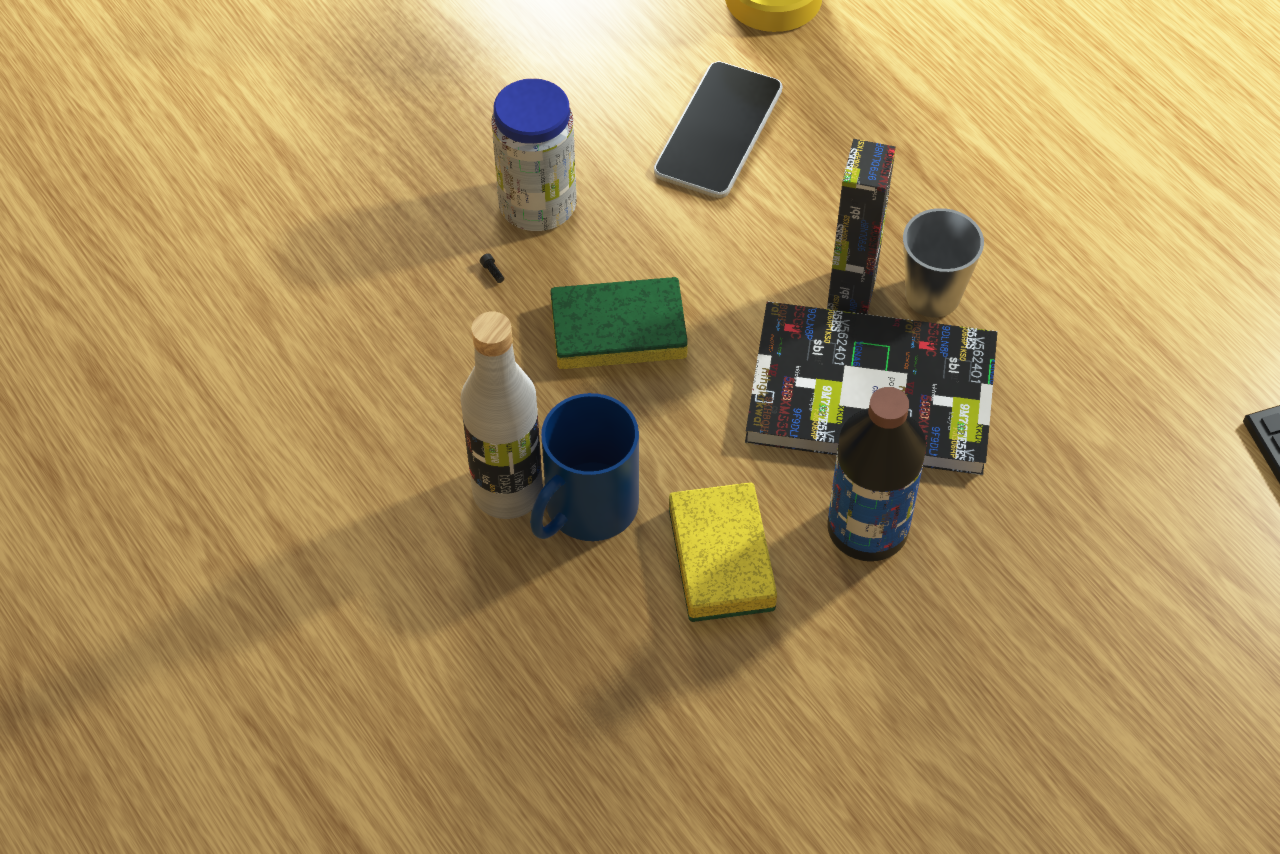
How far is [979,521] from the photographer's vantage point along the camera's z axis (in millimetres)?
1780

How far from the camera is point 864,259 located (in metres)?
1.828

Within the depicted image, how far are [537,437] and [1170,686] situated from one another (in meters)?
0.544

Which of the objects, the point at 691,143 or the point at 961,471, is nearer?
the point at 961,471

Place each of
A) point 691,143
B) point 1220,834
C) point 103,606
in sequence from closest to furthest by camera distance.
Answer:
point 1220,834 → point 103,606 → point 691,143

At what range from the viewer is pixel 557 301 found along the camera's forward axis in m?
1.877

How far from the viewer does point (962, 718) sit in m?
1.680

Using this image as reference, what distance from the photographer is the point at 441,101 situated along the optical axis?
2.040m

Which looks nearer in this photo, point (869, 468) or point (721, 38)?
point (869, 468)

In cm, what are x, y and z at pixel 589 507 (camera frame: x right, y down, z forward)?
(-4.1, 6.5, 172.5)

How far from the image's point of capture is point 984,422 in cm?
181.2

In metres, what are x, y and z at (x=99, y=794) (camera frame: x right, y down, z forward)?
(-0.419, 0.285, 1.645)

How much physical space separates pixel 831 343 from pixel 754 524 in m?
0.202

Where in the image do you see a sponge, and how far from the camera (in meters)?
(618, 323), 1.864 meters

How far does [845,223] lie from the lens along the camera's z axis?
5.888 ft

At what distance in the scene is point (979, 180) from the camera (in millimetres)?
1985

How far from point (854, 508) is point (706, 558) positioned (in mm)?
128

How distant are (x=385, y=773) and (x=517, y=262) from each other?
0.510m
